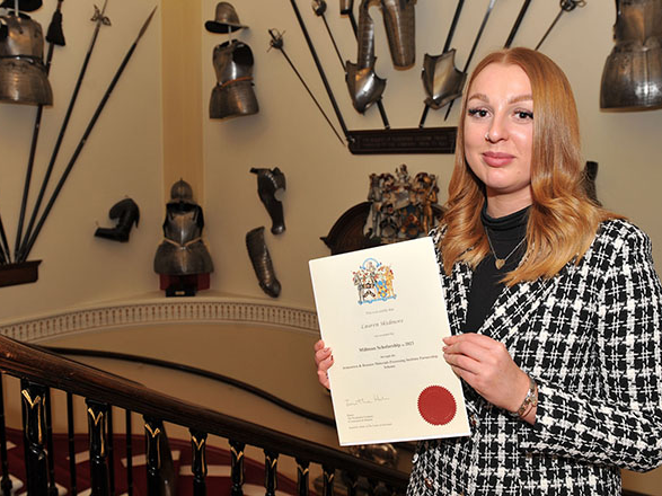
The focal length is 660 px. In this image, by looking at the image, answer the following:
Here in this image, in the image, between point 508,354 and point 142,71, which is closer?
point 508,354

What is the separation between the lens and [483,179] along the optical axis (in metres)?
1.23

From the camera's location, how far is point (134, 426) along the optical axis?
5.26 metres

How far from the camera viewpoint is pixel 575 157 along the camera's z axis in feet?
3.91

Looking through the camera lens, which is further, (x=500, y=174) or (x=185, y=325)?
(x=185, y=325)

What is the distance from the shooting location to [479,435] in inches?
48.4

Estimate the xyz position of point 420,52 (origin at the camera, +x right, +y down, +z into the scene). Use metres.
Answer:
(0.58, -1.26, 4.27)

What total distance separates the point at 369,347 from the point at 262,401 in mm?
4146

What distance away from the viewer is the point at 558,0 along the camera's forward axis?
3.60m

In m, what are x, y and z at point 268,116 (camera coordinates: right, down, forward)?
(-0.49, -1.04, 5.29)

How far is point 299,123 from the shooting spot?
16.7ft

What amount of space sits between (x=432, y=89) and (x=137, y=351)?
3.16 m

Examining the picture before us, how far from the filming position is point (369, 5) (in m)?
4.29

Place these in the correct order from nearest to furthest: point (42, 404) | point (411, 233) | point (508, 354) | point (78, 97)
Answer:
point (508, 354), point (42, 404), point (411, 233), point (78, 97)

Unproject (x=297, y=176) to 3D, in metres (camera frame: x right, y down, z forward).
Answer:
(-0.26, -0.55, 5.14)

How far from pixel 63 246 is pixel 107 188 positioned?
0.59 m

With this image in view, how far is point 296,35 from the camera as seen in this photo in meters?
5.00

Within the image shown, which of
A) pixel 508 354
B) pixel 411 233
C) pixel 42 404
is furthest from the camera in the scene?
pixel 411 233

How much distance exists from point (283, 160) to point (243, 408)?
6.55 ft

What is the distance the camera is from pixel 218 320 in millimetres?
5556

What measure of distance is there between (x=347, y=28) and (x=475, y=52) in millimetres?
1080

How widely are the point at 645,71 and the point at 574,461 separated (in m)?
2.23

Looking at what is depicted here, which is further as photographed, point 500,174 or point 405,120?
point 405,120
